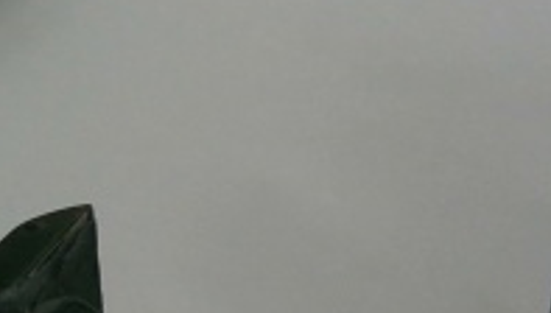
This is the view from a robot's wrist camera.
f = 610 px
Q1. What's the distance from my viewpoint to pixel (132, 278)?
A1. 8 inches

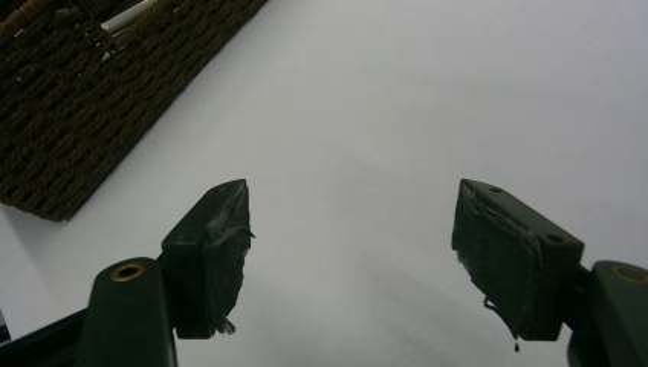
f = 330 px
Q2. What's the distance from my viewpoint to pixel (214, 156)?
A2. 10 inches

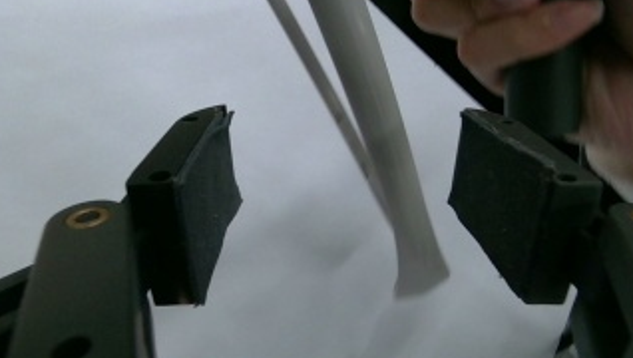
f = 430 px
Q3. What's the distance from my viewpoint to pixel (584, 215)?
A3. 3 inches

